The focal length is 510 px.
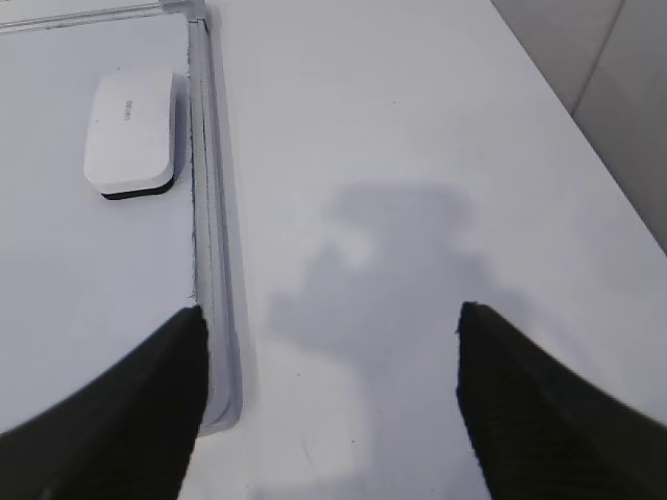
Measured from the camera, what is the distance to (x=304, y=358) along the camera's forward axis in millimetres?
321

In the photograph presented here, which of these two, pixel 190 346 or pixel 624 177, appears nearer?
pixel 190 346

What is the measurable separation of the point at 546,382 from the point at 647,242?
340 millimetres

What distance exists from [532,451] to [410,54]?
0.475 metres

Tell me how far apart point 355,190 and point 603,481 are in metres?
0.349

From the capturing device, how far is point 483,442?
0.106m

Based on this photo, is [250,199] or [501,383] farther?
[250,199]

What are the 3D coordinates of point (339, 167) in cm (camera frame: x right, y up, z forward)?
(0.3, 5.3, 42.0)

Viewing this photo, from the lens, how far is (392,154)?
1.399ft

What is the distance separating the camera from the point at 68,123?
1.476ft

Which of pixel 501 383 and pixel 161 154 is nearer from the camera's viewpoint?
pixel 501 383

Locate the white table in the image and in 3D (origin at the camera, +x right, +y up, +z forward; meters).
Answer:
[417, 157], at (0.067, 0.061, 0.423)

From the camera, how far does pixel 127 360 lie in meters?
0.092

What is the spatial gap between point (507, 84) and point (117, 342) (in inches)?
15.35

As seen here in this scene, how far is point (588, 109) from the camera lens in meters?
0.781

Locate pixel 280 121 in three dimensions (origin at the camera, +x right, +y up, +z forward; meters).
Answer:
(-0.049, 0.098, 0.454)

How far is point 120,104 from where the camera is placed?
411 millimetres

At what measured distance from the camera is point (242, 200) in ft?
1.310
